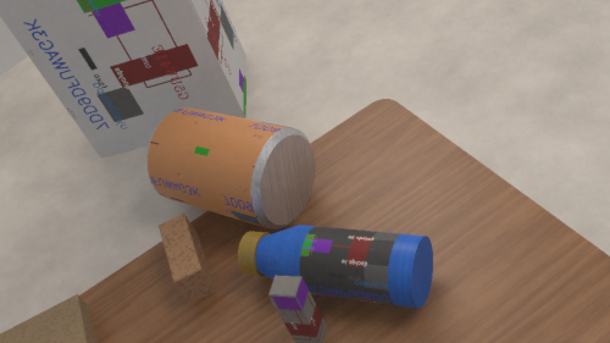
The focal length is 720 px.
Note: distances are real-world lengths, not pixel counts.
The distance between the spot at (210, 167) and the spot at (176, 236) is 5.9 centimetres.
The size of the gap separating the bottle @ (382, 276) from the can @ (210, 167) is 0.6 centimetres.
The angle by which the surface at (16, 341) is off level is 0 degrees.
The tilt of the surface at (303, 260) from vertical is 53 degrees.
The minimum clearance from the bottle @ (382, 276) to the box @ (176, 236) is 2.8 centimetres.
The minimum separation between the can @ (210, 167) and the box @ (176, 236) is 0.9 centimetres.
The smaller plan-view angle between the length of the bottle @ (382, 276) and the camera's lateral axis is 20 degrees.
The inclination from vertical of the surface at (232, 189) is 29 degrees.
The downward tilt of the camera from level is 42 degrees.
